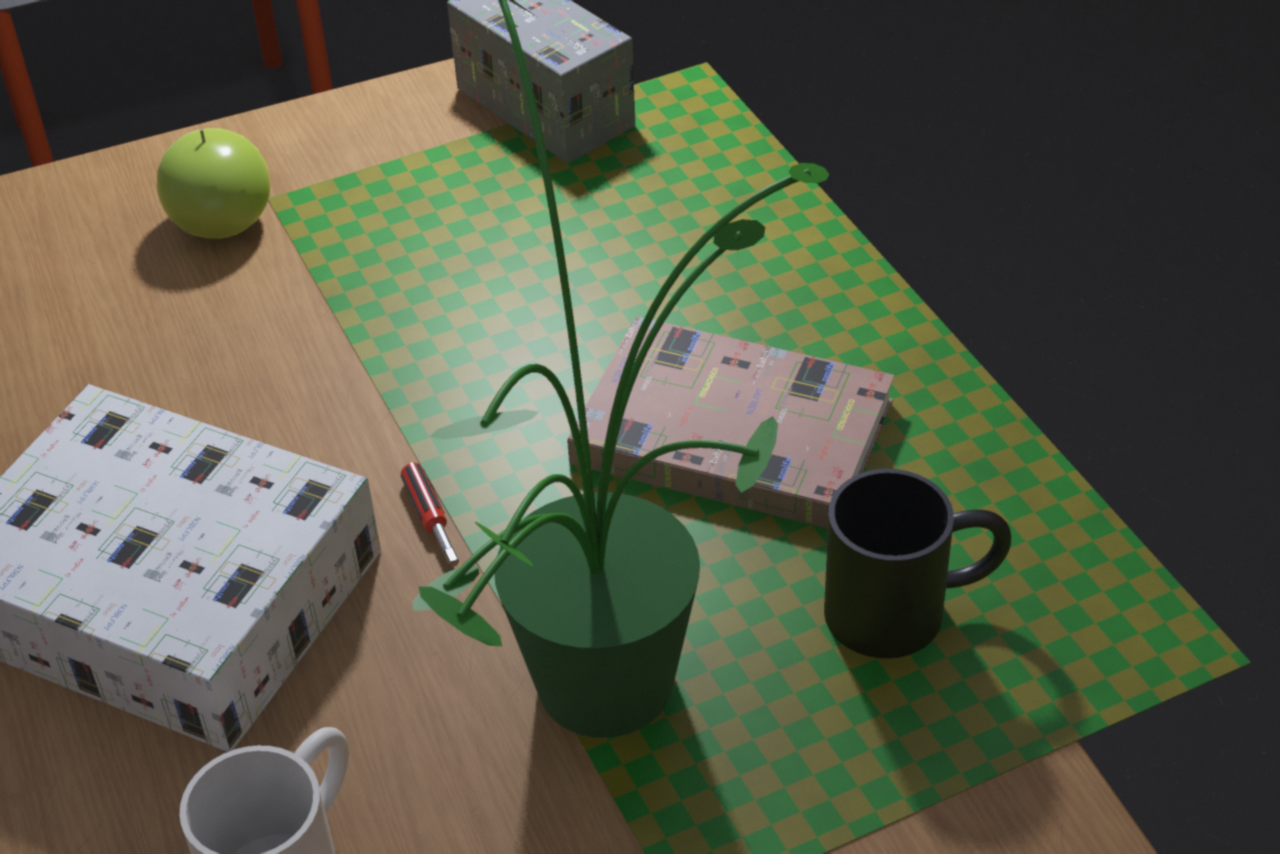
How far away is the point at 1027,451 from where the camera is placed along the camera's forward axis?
4.004 ft

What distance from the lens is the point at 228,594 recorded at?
42.43 inches

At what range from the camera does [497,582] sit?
1033 mm

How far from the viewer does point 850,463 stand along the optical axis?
46.80 inches

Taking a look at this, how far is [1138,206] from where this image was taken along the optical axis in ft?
9.182

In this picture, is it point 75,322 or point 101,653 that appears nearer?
point 101,653

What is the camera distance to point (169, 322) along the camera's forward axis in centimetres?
133.2

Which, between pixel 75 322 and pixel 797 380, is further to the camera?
pixel 75 322

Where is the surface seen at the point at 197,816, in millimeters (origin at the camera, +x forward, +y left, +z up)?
(984, 216, -190)

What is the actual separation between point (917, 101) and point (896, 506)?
6.449 feet

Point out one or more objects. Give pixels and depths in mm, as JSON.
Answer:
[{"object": "box", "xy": [559, 66], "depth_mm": 1391}, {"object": "screwdriver", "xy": [428, 507], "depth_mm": 1185}]

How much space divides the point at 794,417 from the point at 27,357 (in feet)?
1.650

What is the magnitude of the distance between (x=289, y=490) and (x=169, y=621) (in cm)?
10.7

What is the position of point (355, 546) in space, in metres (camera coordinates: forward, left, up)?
(1.147, 0.162, -0.068)

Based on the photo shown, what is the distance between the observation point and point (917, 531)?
44.17 inches

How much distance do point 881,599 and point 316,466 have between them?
328 mm

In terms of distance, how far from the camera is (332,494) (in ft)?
3.700
